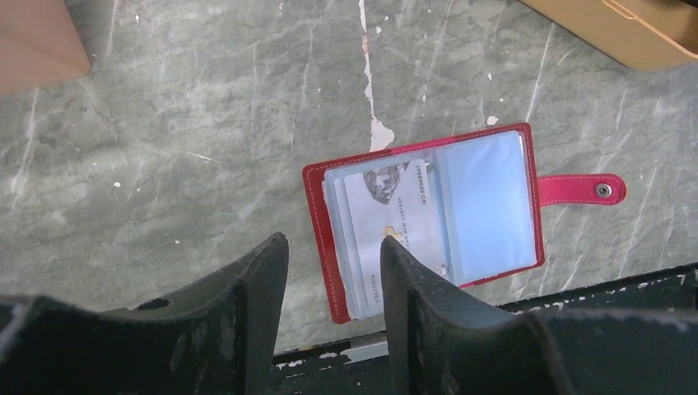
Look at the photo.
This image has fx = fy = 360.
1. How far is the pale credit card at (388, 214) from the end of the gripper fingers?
Approximately 75 mm.
